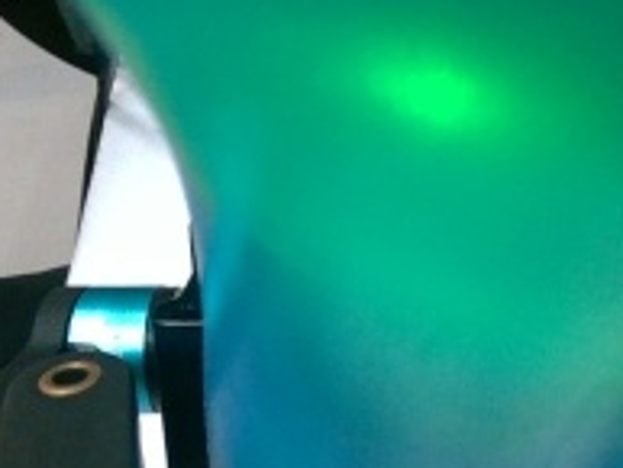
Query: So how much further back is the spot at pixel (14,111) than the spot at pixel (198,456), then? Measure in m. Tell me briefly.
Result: About 1.329 m further away.
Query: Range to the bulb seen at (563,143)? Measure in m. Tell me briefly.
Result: I'd say 0.051 m.
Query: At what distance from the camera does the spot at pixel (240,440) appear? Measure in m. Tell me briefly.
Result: About 0.073 m from the camera.
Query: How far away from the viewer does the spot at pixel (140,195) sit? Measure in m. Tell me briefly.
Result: Maybe 0.262 m.
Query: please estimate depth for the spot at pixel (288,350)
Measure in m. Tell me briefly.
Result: Estimated at 0.063 m.
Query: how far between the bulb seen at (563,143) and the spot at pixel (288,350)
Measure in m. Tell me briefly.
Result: 0.029 m
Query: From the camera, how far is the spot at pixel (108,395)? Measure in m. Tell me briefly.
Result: Estimated at 0.072 m.
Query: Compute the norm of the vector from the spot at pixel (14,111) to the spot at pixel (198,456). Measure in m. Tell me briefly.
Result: It's about 1.476 m.
